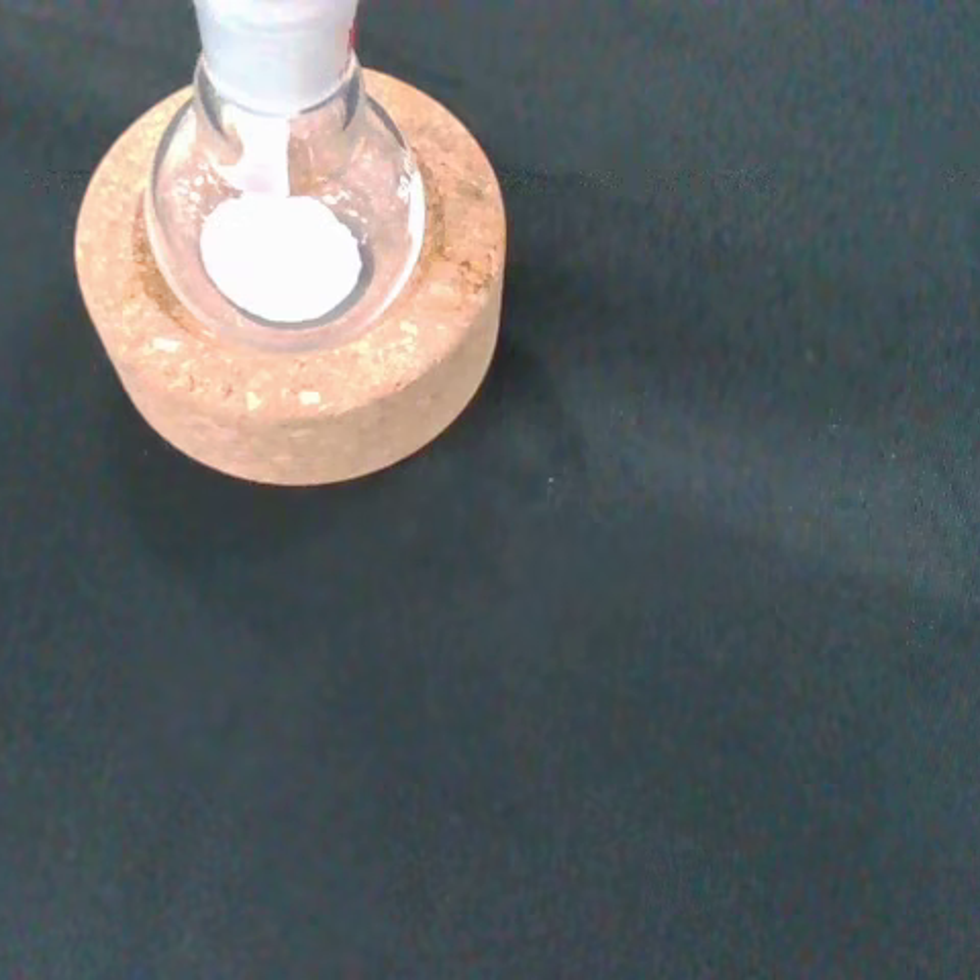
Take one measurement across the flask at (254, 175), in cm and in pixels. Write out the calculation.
Physical size ≈ 4.7 cm
Opposite edges: (152, 175), (421, 175)
Size in pixels = 421 - 152 = 269 px
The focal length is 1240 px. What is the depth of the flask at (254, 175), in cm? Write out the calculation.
Depth = focal length · physical size / size in pixels = 1240 · 4.7 / 269 = 21.7 cm
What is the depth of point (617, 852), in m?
0.21
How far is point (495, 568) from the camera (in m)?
0.23
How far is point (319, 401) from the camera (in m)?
0.21
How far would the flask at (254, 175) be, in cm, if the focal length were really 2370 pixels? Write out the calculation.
Depth = focal length · physical size / size in pixels = 2370 · 4.7 / 269 = 41.4 cm
